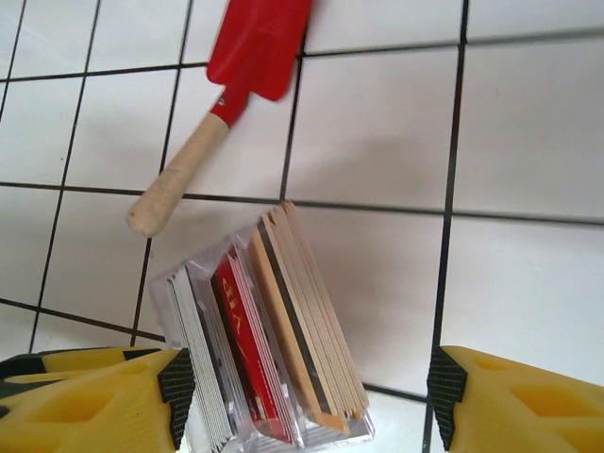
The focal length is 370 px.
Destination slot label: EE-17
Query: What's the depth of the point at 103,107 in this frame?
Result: 30.5 centimeters
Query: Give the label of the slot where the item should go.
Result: EE-17
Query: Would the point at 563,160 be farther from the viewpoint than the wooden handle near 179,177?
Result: No
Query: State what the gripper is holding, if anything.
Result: The gripper does not appear to be holding anything.
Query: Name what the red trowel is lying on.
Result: A white tiled surface.
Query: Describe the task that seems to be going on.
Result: The open gripper seems to be moving in to pick up something from the tiled surface.
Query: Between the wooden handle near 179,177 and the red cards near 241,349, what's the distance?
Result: 11.4 centimeters
